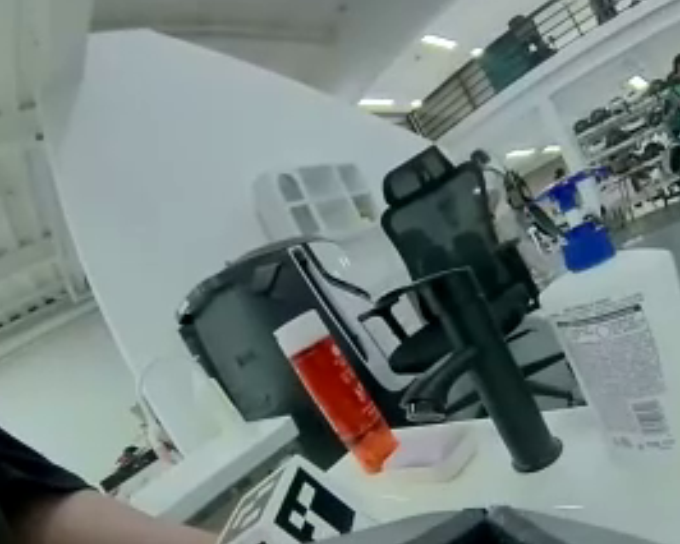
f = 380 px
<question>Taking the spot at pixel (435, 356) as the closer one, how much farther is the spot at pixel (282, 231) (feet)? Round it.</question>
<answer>6 ft</answer>
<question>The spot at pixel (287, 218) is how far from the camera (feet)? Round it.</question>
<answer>10 ft</answer>
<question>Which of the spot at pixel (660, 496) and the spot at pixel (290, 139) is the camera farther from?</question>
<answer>The spot at pixel (290, 139)</answer>
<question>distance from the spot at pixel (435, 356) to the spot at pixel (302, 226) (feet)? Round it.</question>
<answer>7 ft</answer>
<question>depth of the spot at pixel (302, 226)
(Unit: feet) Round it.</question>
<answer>10 ft</answer>
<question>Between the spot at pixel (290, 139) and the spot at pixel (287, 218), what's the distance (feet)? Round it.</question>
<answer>3 ft</answer>
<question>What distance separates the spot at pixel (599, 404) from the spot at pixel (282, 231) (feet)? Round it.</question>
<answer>10 ft</answer>
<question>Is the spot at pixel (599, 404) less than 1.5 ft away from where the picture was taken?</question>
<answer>Yes</answer>
